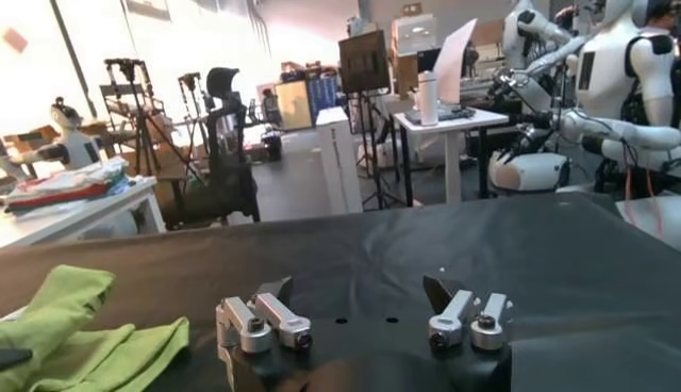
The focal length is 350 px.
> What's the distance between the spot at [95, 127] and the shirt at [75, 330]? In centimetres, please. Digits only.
453.7
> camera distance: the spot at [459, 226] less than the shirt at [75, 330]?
No.
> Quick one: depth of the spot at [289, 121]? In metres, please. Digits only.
8.097
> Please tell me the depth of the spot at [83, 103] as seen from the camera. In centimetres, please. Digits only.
438.3
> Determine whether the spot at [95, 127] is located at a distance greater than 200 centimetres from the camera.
Yes.
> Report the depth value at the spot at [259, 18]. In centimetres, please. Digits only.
697.1
